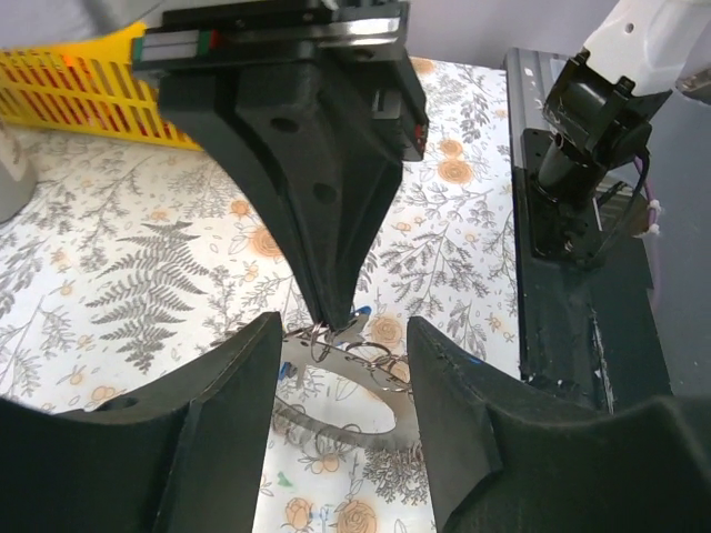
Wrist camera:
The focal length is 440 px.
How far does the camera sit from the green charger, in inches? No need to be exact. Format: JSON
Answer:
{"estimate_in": null}
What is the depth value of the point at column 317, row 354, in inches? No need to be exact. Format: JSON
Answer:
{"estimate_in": 8}
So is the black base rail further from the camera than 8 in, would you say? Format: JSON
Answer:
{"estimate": true}
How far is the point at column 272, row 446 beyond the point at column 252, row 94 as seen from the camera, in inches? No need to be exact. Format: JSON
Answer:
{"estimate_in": 8}
